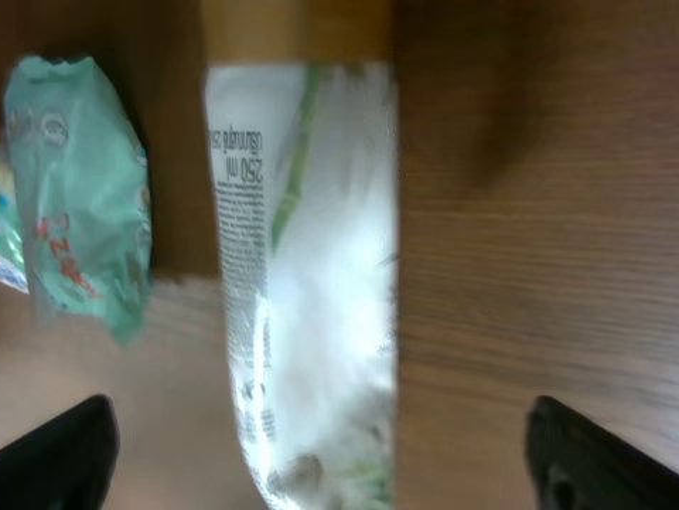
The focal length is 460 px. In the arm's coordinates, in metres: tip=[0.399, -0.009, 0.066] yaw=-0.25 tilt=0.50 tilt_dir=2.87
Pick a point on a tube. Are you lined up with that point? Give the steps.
Tube: pixel (307, 284)
Where the gripper would land: (421, 276)
Gap right in the picture ~ -0.010 m
Gap up in the picture ~ 0.023 m
Picture right, in the arm's axes = (cos(yaw), sin(yaw)) = (cos(-0.25), sin(-0.25)) = (0.969, -0.247)
Picture up, in the arm's axes = (-sin(yaw), cos(yaw)) = (0.247, 0.969)
Move = gap right * picture right + gap up * picture up = -0.010 * (0.969, -0.247) + 0.023 * (0.247, 0.969) = (-0.004, 0.025) m
Target = tip + move = (0.399, -0.009) + (-0.004, 0.025) = (0.395, 0.016) m
Distance to move = sqrt((-0.004)**2 + 0.025**2) = 0.025 m
Lined up (within 0.02 m)? 0.025 >= 0.02, so no
